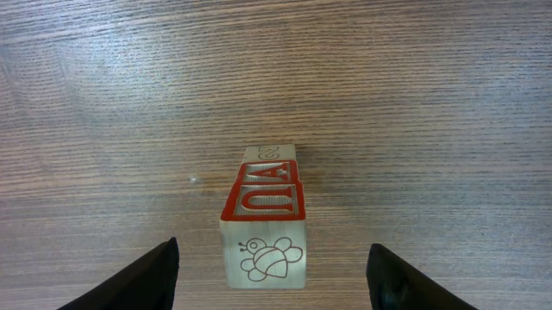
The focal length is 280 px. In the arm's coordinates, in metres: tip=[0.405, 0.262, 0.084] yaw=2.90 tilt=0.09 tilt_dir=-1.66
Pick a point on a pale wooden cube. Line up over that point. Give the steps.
Pale wooden cube: at (263, 226)
Where the gripper would land: (273, 245)
Gap right in the image: about -0.004 m
Gap up in the image: about 0.008 m
Image right, in the arm's axes = (cos(yaw), sin(yaw)) = (cos(2.90), sin(2.90)) = (-0.971, 0.239)
Image up, in the arm's axes = (-sin(yaw), cos(yaw)) = (-0.239, -0.971)
Move = gap right * image right + gap up * image up = -0.004 * (-0.971, 0.239) + 0.008 * (-0.239, -0.971) = (0.002, -0.009) m
Target = tip + move = (0.405, 0.262) + (0.002, -0.009) = (0.407, 0.253) m
Distance to move = sqrt(0.002^2 + (-0.009)^2) = 0.009 m
Lined up before the move (within 0.02 m)? 0.009 < 0.02, so yes
